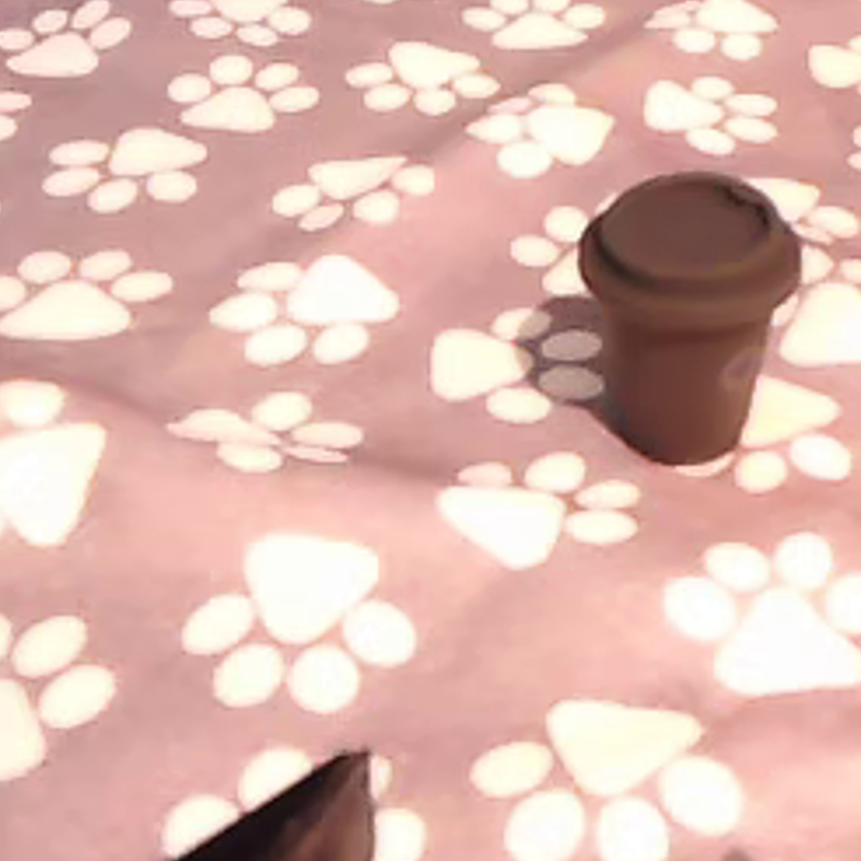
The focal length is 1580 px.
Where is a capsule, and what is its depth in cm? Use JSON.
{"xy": [691, 316], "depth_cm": 23.9}
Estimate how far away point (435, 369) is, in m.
0.284
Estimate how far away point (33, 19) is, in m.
0.379
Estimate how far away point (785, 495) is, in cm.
26.1
